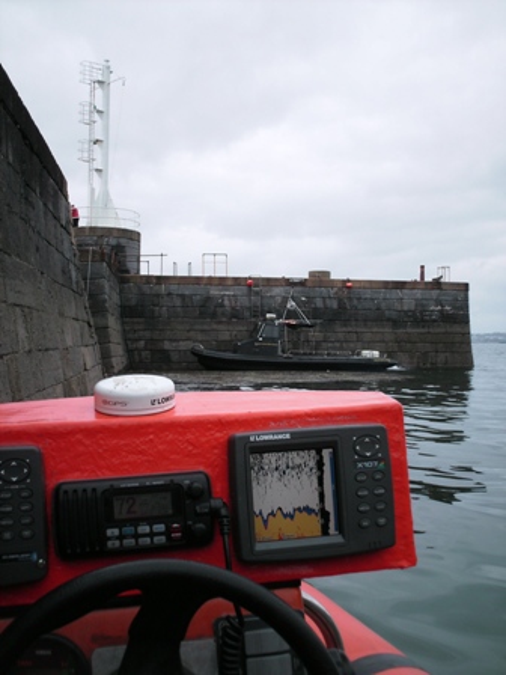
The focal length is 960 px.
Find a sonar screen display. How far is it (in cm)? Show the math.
Pixel: (294, 494)
Opposite edges: (289, 538), (298, 451)
Size in the image = √((298 − 289)² + (538 − 451)²) = 87 px
Real size ≈ 9.5 cm
Distance from the camera = focal length × real size / size in the image = 960 × 9.5 / 87 = 104.8 cm
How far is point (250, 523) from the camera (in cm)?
103.2
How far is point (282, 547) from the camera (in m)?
1.03
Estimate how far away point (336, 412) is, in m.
1.04
